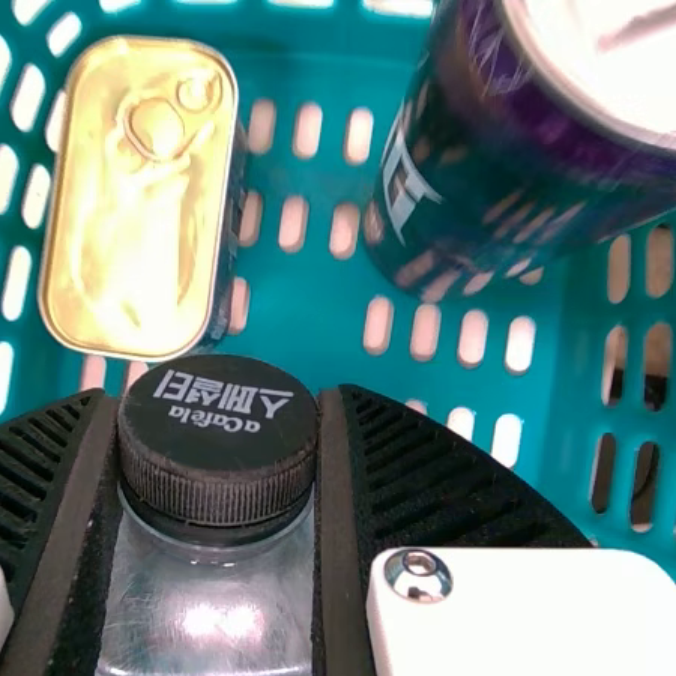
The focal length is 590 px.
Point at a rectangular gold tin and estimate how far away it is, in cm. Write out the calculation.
Position in the image: (138, 197)
Endpoints: (127, 358), (165, 38)
Size in pixels = sqrt((165 - 127)^2 + (358 - 38)^2) = 322 px
Actual size: about 10.2 cm
Distance from the camera = focal length * actual size / size in pixels = 590 * 10.2 / 322 = 18.7 cm
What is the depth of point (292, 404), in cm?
11.8
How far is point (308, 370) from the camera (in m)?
0.229
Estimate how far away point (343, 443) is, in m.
0.105
